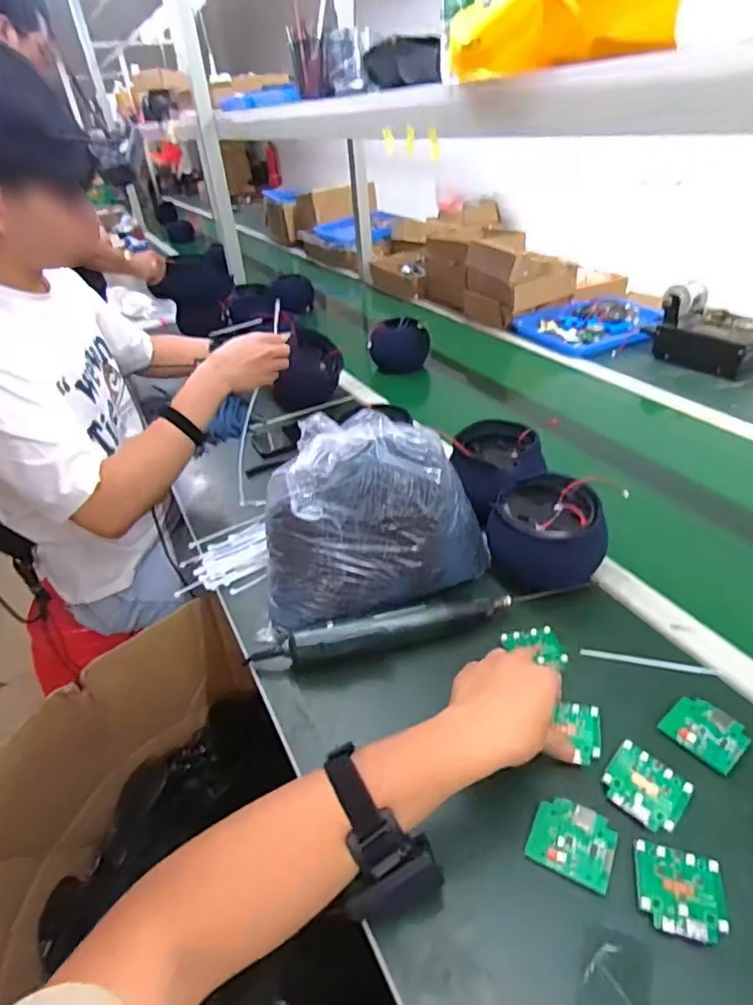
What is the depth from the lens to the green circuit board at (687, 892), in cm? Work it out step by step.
Opposite edges: (636, 840), (716, 944)
Actual span across the line of sight ≈ 9.4 cm
Span in the image = √((716 − 636)² + (944 − 840)²) = 131 px
Focal length ≈ 560 px
Distance = focal length × actual span / span in the image = 560 × 9.4 / 131 = 40.2 cm
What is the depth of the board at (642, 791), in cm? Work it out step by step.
Opposite edges: (608, 762), (683, 815)
Actual span across the line of sight ≈ 7.5 cm
Span in the image = √((683 − 608)² + (815 − 762)²) = 92 px
Distance = focal length × actual span / span in the image = 560 × 7.5 / 92 = 45.7 cm
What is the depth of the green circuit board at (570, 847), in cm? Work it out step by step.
Opposite edges: (531, 824), (613, 861)
Actual span across the line of sight ≈ 7.1 cm
Span in the image = √((613 − 531)² + (861 − 824)²) = 90 px
Distance = focal length × actual span / span in the image = 560 × 7.1 / 90 = 44.2 cm
